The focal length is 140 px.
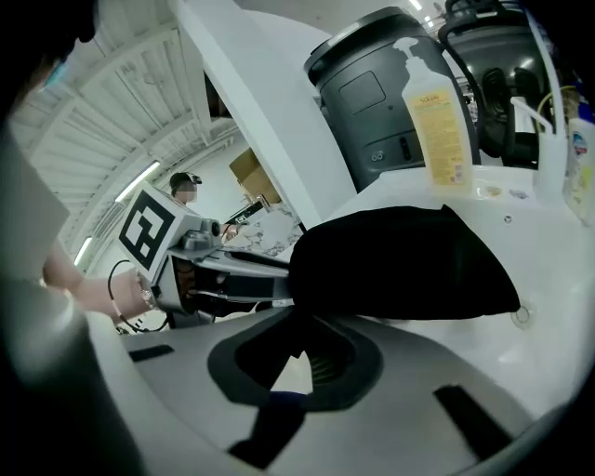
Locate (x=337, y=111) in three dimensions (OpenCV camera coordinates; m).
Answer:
(0.165, -0.552, 0.475)

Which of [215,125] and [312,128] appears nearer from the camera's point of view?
[312,128]

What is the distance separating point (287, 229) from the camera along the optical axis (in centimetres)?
84.7

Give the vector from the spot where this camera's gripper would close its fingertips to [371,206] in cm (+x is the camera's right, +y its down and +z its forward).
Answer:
(18.1, -12.9, 21.0)

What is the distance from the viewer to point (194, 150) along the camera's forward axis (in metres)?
2.783

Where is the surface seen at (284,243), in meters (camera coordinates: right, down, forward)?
(-0.098, 0.031, 0.857)

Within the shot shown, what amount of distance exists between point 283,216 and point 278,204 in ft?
0.380

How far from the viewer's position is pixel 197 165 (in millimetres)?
2971

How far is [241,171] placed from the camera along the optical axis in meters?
1.403

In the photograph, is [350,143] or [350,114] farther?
[350,143]

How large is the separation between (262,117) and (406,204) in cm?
53.3

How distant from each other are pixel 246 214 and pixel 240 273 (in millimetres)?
1537

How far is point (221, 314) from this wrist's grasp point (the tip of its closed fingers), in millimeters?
103

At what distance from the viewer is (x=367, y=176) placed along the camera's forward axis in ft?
1.883

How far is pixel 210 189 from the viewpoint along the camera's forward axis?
3252 millimetres

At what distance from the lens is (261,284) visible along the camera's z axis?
11.3 cm

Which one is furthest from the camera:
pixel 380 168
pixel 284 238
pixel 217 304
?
pixel 284 238

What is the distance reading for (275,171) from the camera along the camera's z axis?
623 millimetres

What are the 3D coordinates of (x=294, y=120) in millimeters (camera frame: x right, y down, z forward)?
(-21, -437, 430)

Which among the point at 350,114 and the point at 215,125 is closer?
the point at 350,114

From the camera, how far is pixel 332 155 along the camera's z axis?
1.740 feet

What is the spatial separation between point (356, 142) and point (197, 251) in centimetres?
67.7

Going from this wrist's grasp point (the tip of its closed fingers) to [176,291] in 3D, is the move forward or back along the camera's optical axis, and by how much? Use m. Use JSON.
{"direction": "back", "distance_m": 0.022}

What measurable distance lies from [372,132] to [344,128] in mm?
137

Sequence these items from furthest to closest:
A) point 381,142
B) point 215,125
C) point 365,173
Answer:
point 215,125 > point 365,173 > point 381,142

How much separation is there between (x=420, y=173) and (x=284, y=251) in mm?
412

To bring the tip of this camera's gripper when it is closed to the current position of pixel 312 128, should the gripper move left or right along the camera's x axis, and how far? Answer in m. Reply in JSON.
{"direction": "right", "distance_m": 0.058}
